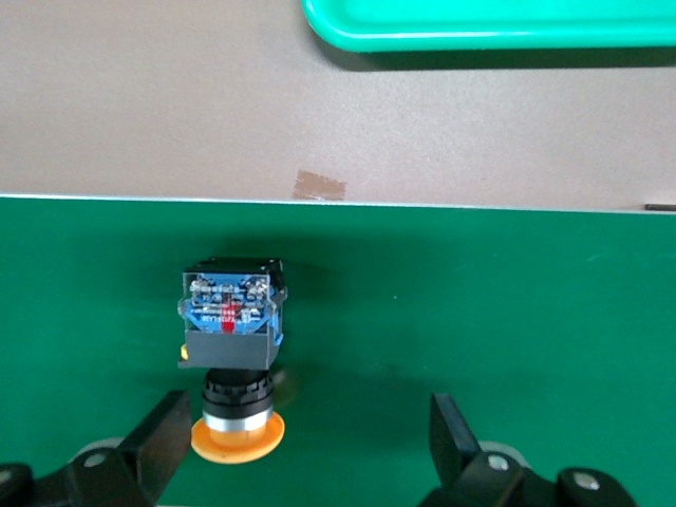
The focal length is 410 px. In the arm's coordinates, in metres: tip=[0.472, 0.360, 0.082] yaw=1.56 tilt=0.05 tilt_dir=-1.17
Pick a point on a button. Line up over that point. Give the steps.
Button: at (232, 337)
Where the gripper would land: (318, 383)
Error right in the picture ≈ -0.028 m
Error up in the picture ≈ 0.031 m
Picture right, in the arm's axes = (cos(yaw), sin(yaw)) = (cos(1.56), sin(1.56)) = (0.011, 1.000)
Picture up, in the arm's axes = (-sin(yaw), cos(yaw)) = (-1.000, 0.011)
Move = error right × picture right + error up × picture up = -0.028 × (0.011, 1.000) + 0.031 × (-1.000, 0.011) = (-0.031, -0.028) m
New position = tip + move = (0.472, 0.360) + (-0.031, -0.028) = (0.441, 0.332) m
Distance to move = √((-0.031)² + (-0.028)²) = 0.042 m
Lined up to begin with (within 0.02 m)? 0.042 ≥ 0.02, so no
